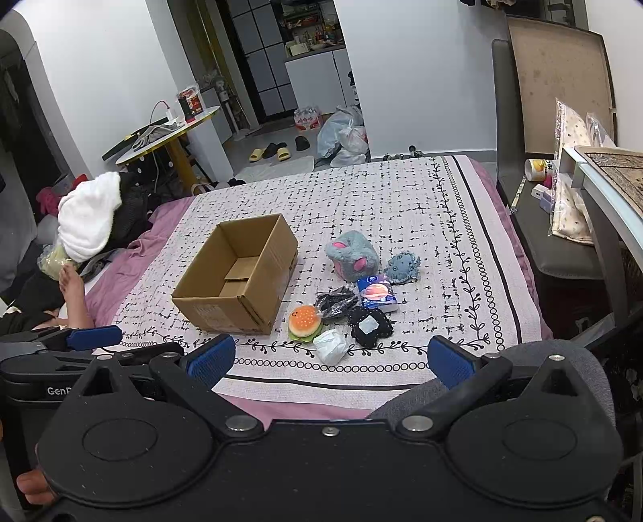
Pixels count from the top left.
Query: Which of these is longer in real life, the fluffy light-blue plush toy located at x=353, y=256 or the cardboard box located at x=248, y=298?
Result: The cardboard box
Query: The cardboard box located at x=248, y=298 is fixed in place; which horizontal direction should the fluffy light-blue plush toy be shifted to reach it?
Result: Left
